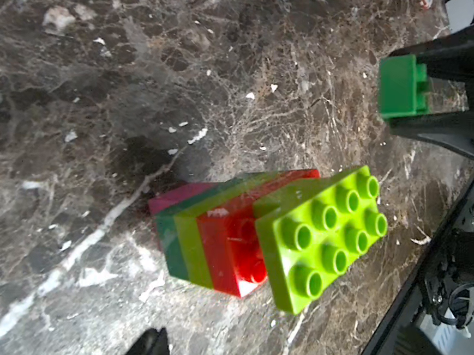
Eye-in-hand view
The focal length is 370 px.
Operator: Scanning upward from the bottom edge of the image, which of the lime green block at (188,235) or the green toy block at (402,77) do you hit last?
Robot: the green toy block
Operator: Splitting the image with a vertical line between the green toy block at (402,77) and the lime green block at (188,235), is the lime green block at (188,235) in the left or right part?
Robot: left
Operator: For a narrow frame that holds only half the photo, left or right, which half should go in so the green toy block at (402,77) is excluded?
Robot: left
